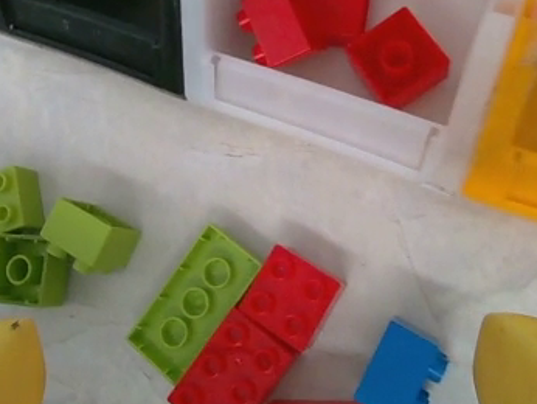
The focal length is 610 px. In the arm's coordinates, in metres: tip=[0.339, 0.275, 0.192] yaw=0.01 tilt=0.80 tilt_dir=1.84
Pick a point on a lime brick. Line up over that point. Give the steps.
Lime brick: at (79, 232)
Where the gripper would land: (364, 326)
Error right in the picture ≈ -0.119 m
Error up in the picture ≈ 0.040 m
Picture right, in the arm's axes = (cos(yaw), sin(yaw)) = (cos(0.01), sin(0.01)) = (1.000, 0.010)
Picture up, in the arm's axes = (-sin(yaw), cos(yaw)) = (-0.010, 1.000)
Move = error right × picture right + error up × picture up = -0.119 × (1.000, 0.010) + 0.040 × (-0.010, 1.000) = (-0.119, 0.039) m
Goal = tip + move = (0.339, 0.275) + (-0.119, 0.039) = (0.220, 0.314) m
Distance to move = √((-0.119)² + 0.039²) = 0.125 m
Lined up already (within 0.02 m)? 0.125 ≥ 0.02, so no
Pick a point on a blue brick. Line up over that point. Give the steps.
Blue brick: at (407, 358)
Where the gripper would land: (364, 326)
Error right in the picture ≈ 0.018 m
Error up in the picture ≈ -0.010 m
Picture right, in the arm's axes = (cos(yaw), sin(yaw)) = (cos(0.01), sin(0.01)) = (1.000, 0.010)
Picture up, in the arm's axes = (-sin(yaw), cos(yaw)) = (-0.010, 1.000)
Move = error right × picture right + error up × picture up = 0.018 × (1.000, 0.010) + (-0.010) × (-0.010, 1.000) = (0.018, -0.010) m
Goal = tip + move = (0.339, 0.275) + (0.018, -0.010) = (0.357, 0.265) m
Distance to move = √(0.018² + (-0.010)²) = 0.021 m
Lined up already (within 0.02 m)? 0.021 ≥ 0.02, so no
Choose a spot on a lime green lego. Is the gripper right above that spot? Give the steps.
Lime green lego: at (218, 271)
Where the gripper would land: (364, 326)
Error right in the picture ≈ -0.062 m
Error up in the picture ≈ 0.024 m
Picture right, in the arm's axes = (cos(yaw), sin(yaw)) = (cos(0.01), sin(0.01)) = (1.000, 0.010)
Picture up, in the arm's axes = (-sin(yaw), cos(yaw)) = (-0.010, 1.000)
Move = error right × picture right + error up × picture up = -0.062 × (1.000, 0.010) + 0.024 × (-0.010, 1.000) = (-0.062, 0.023) m
Goal = tip + move = (0.339, 0.275) + (-0.062, 0.023) = (0.277, 0.298) m
Distance to move = √((-0.062)² + 0.023²) = 0.066 m
Lined up (within 0.02 m)? 0.066 ≥ 0.02, so no
